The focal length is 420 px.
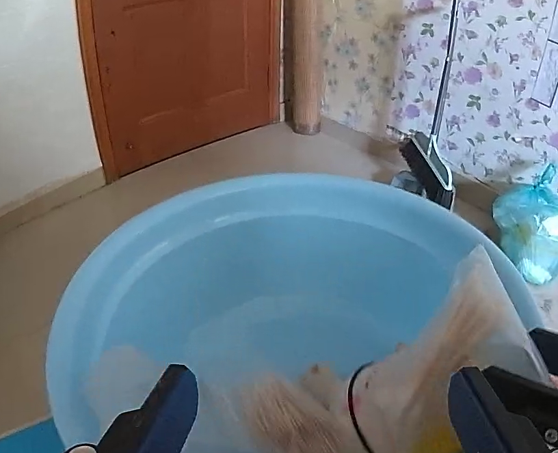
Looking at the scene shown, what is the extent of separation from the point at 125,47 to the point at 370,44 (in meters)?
0.94

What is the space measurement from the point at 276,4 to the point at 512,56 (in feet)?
3.42

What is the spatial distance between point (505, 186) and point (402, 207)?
4.124 ft

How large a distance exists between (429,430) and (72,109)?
1552 millimetres

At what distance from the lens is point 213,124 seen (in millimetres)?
1804

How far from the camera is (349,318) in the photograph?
11.32 inches

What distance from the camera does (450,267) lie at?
25.0 cm

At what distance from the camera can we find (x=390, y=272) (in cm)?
28.3

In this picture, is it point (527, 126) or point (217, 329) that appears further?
point (527, 126)

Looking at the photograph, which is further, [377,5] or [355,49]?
[355,49]

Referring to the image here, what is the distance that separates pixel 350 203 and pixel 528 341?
0.17 metres

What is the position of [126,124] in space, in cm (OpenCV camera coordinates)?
(-59.9, -40.1, 153.4)

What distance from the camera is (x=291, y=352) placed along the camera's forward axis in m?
0.27

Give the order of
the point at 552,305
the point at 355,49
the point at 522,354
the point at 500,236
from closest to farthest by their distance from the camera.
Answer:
1. the point at 522,354
2. the point at 552,305
3. the point at 500,236
4. the point at 355,49

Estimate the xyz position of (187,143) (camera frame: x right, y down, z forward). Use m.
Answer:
(-0.398, -0.360, 1.760)

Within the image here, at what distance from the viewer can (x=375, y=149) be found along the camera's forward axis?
68.12 inches

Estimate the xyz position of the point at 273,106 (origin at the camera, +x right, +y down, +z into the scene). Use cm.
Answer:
(-3.2, -58.2, 197.8)

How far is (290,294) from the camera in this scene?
300 millimetres

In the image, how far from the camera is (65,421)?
0.14 metres

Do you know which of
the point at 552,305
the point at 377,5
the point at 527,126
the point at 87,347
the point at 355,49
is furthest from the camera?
the point at 355,49

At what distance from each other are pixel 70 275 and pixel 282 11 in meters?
1.38

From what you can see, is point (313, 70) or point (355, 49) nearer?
point (355, 49)

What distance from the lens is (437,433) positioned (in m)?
0.14
